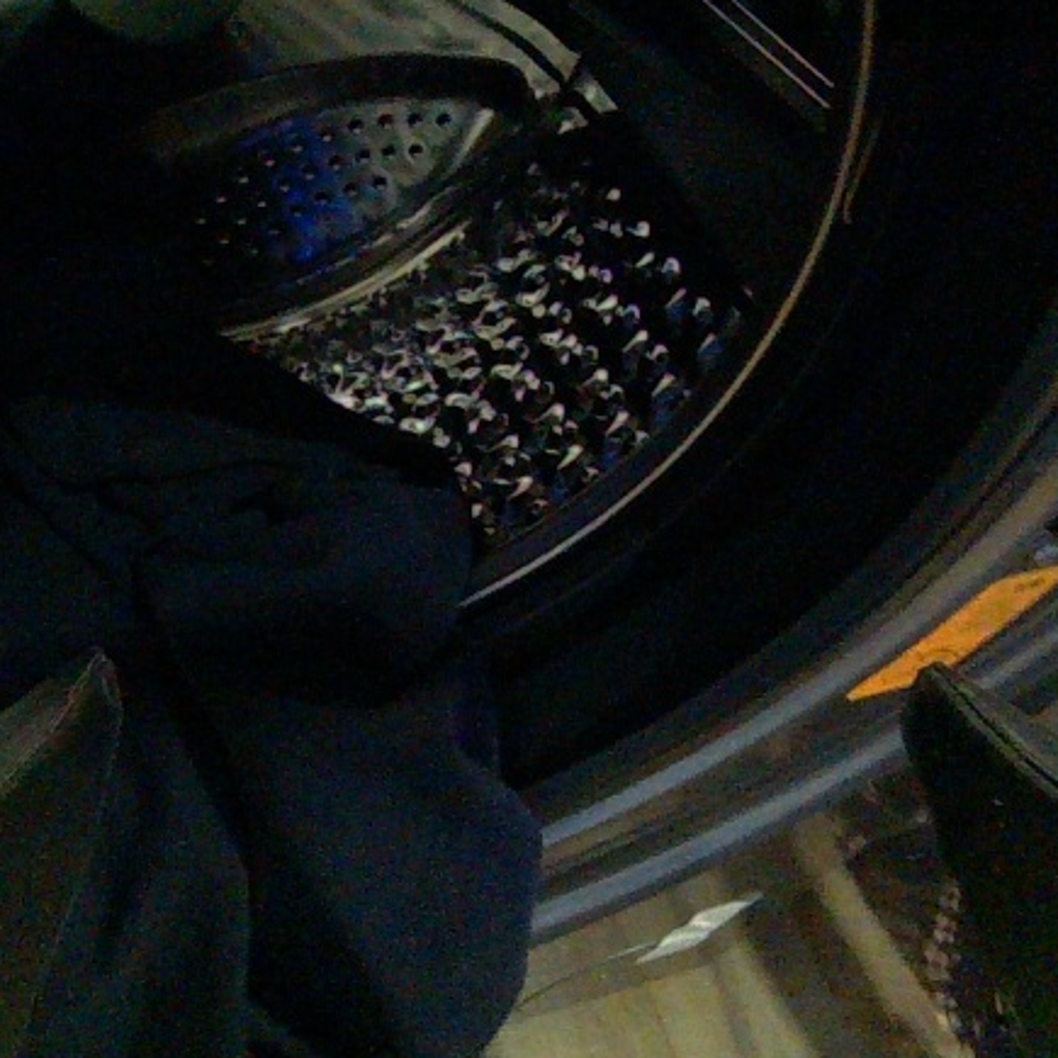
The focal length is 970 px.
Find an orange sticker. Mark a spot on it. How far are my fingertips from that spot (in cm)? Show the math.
Where the fingertips would meet: at (510, 686), depth ≈ 10.2 cm
Orange sticker: at (1015, 594), depth ≈ 26.3 cm
Forward = object depth - fingertip depth = 26.3 - 10.2 = 16.1 cm
Right of the fingertips ≈ 15.5 cm
Down from the fingertips ≈ 0.5 cm
Total distance = √(forward² + right² + down²) = √(16.1² + 15.5² + 0.5²) = 22.4 cm
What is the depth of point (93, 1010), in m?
0.236
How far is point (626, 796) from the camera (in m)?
0.314
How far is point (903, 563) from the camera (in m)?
0.241
